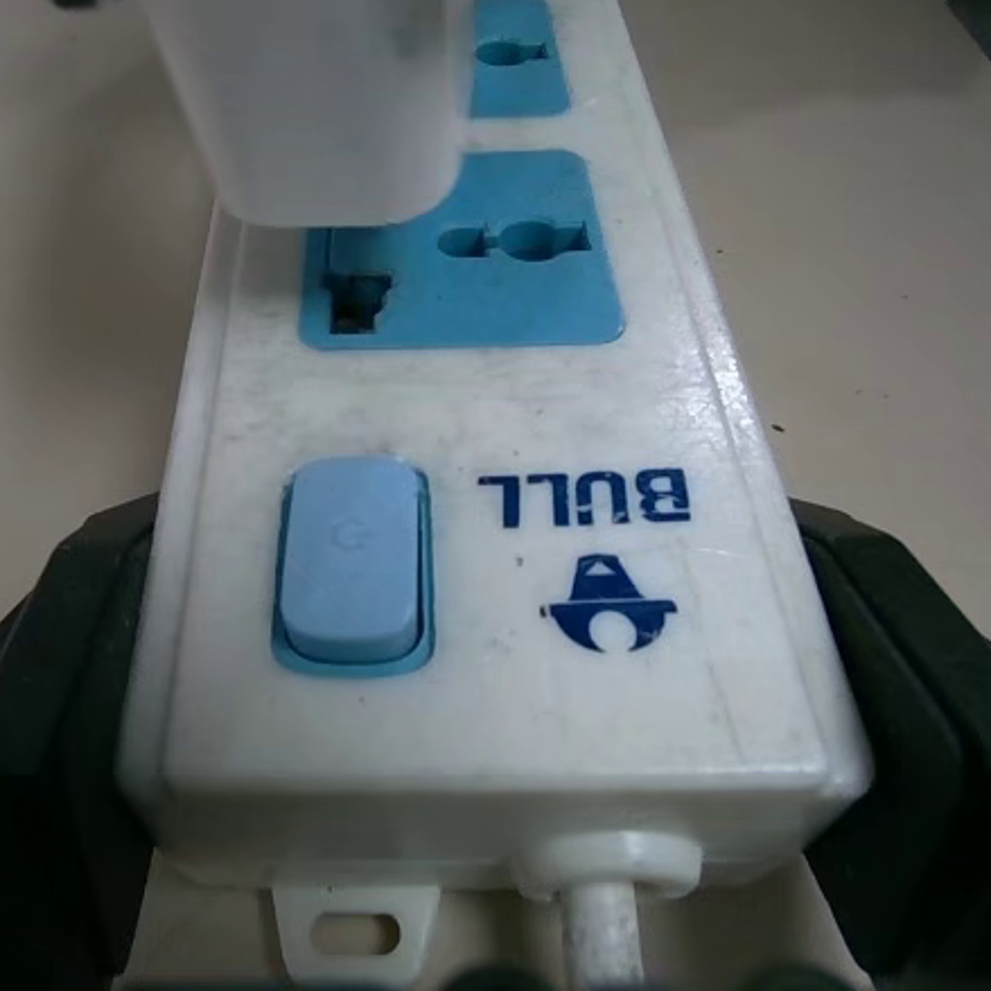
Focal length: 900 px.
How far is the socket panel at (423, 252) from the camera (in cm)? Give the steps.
Physical size ≈ 3.2 cm
Opposite edges: (305, 257), (602, 246)
Apparent size = √((602 − 305)² + (257 − 246)²) = 297 px
Distance from the camera = focal length × physical size ÷ apparent size = 900 × 3.2 ÷ 297 = 9.7 cm
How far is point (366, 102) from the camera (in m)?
0.071
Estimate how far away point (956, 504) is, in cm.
11.4
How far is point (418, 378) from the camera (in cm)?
8.5
